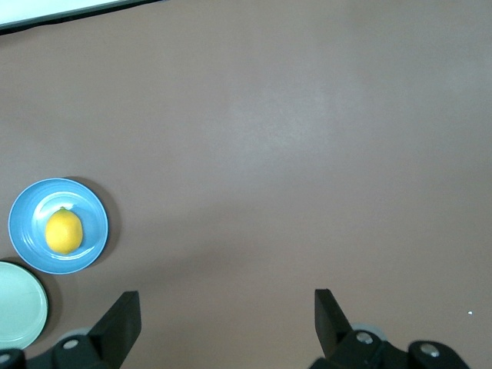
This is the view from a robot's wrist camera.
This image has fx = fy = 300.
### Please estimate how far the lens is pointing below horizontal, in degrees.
about 86 degrees

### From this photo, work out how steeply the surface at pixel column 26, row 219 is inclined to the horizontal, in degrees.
about 18 degrees

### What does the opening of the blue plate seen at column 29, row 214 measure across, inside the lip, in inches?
about 7.2 inches

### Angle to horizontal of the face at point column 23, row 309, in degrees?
about 5 degrees

